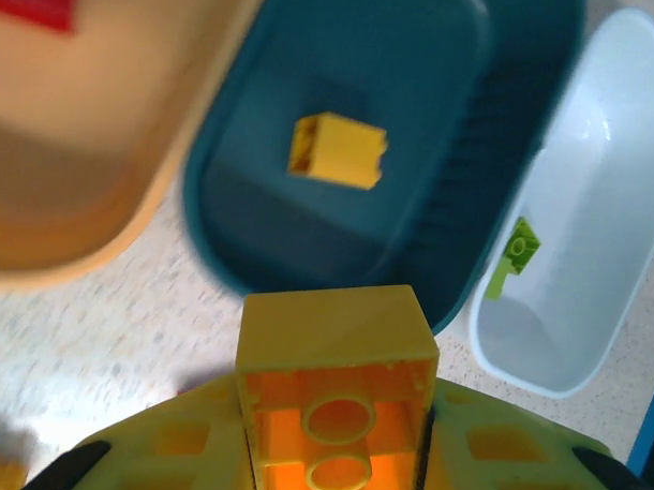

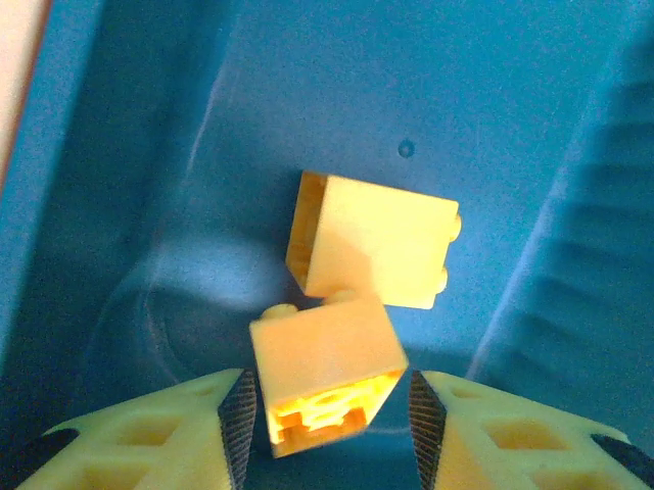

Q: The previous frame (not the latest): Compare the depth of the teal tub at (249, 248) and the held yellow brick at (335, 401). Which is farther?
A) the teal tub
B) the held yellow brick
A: A)
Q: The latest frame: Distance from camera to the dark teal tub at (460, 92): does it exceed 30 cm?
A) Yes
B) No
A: B)
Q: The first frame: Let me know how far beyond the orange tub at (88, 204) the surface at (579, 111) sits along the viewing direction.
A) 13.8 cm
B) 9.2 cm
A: A)
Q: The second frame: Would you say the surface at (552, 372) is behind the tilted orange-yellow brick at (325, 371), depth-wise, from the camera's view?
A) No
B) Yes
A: B)
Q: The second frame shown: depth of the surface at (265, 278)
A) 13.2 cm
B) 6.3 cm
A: A)
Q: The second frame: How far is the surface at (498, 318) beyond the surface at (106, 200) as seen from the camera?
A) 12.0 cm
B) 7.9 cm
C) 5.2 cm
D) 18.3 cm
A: B)
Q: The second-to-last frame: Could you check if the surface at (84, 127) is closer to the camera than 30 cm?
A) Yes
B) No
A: A)
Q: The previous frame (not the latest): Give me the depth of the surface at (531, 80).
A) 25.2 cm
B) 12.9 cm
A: A)
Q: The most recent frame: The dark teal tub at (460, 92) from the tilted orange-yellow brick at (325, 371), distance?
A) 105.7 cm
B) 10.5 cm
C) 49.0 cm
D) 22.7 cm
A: B)
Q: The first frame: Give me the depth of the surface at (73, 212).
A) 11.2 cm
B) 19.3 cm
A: B)
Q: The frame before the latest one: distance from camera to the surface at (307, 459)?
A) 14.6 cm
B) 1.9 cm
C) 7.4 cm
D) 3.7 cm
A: C)
